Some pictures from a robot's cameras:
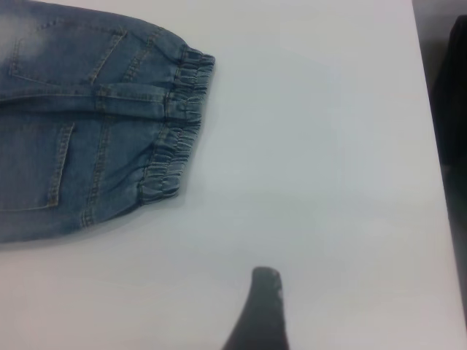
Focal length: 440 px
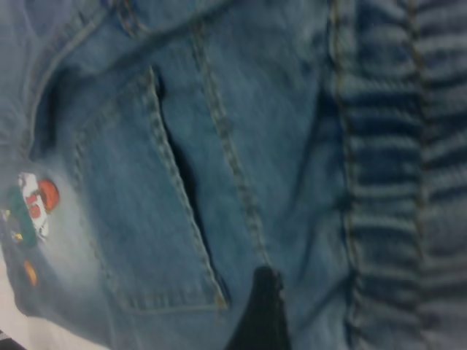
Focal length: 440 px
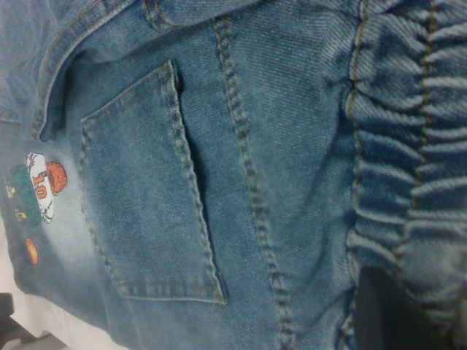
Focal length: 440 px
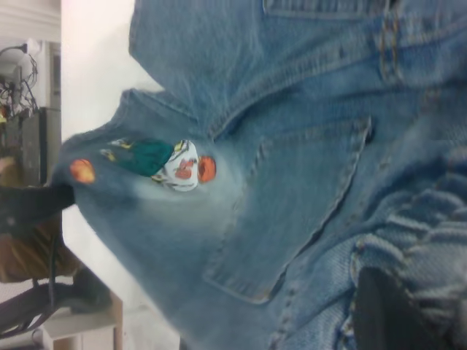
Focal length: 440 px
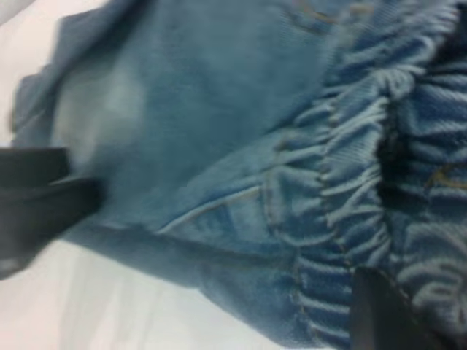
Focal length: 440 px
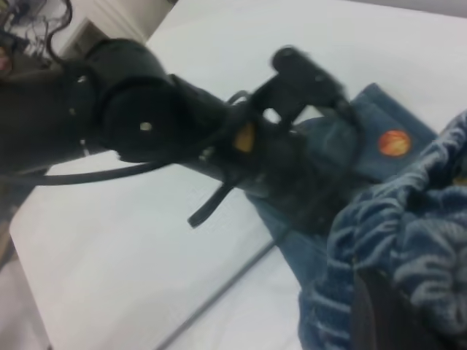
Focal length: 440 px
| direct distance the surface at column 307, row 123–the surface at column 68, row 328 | 41 cm |
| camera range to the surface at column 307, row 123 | 49 cm |
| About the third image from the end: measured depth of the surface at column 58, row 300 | 215 cm |
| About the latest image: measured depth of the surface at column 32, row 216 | 81 cm |
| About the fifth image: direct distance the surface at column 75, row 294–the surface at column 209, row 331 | 18 cm |
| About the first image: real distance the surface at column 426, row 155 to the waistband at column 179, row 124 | 27 cm |
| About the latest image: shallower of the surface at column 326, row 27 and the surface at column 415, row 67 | the surface at column 415, row 67 |
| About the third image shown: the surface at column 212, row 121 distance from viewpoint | 19 cm |
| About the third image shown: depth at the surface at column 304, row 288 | 17 cm |
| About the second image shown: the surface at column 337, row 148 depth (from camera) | 14 cm |
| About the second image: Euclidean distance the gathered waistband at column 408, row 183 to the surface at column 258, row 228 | 7 cm |
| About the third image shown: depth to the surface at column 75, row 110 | 29 cm |
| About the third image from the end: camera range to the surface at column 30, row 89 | 177 cm |
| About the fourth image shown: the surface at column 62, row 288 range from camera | 218 cm |
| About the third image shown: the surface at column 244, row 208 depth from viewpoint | 19 cm |
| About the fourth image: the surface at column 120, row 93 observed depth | 59 cm |
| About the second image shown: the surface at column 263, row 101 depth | 16 cm |
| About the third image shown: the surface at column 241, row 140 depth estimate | 18 cm |
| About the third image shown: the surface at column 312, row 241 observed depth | 16 cm |
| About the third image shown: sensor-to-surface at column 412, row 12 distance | 12 cm |
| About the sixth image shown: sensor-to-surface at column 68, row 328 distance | 60 cm |
